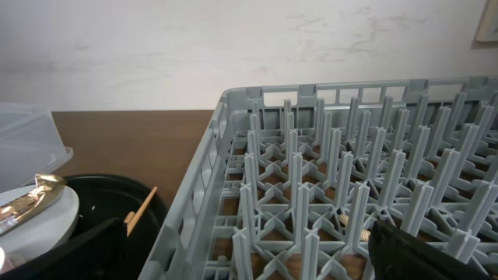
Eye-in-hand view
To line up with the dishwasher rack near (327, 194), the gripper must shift right.
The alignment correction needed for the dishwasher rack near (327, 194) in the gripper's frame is 106 mm to the right and 135 mm down.
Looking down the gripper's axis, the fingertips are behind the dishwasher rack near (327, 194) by 205 mm.
